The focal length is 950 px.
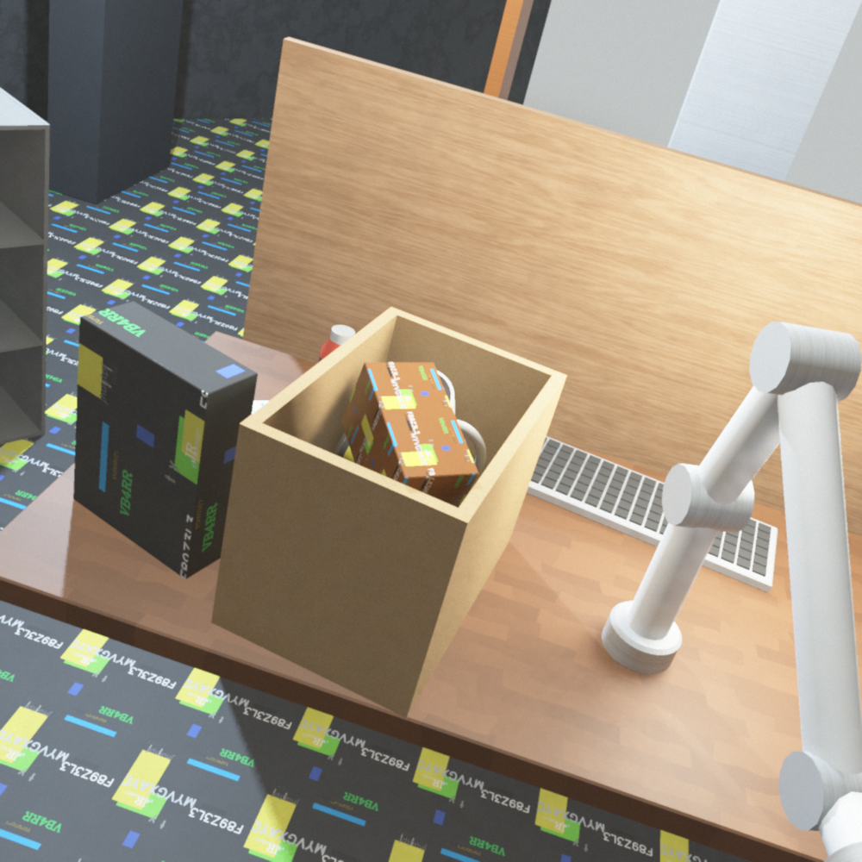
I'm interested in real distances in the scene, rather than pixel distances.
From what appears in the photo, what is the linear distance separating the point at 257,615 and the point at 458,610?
0.183 meters

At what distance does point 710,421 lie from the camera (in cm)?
139.1

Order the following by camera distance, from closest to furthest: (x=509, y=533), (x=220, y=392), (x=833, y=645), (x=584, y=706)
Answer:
1. (x=833, y=645)
2. (x=220, y=392)
3. (x=584, y=706)
4. (x=509, y=533)

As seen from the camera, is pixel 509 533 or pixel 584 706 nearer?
pixel 584 706

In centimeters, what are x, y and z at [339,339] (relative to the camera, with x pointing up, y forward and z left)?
(11.5, 119.0, 11.5)

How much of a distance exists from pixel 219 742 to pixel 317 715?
18.6 centimetres

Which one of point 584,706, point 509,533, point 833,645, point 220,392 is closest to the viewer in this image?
point 833,645

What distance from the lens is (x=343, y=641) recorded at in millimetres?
816

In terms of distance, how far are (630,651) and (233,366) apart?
0.470 metres

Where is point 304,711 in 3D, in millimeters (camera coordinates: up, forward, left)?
(-514, 1734, 231)

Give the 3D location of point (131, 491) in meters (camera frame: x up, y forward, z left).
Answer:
(-0.058, 0.906, 0.287)

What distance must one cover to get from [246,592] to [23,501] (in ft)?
4.583

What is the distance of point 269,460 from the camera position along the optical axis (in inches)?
29.93

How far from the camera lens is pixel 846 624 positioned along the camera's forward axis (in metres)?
0.713

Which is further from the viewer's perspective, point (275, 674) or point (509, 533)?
point (509, 533)

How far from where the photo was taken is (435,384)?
81.3 centimetres

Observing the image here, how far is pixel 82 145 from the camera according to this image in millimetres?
3341

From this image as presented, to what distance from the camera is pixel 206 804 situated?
5.026ft

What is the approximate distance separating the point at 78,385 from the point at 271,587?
0.275m

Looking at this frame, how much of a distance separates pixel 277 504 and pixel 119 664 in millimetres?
1112

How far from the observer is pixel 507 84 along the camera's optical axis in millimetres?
3271

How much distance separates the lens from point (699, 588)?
1.083 m

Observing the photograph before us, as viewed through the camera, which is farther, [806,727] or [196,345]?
[196,345]
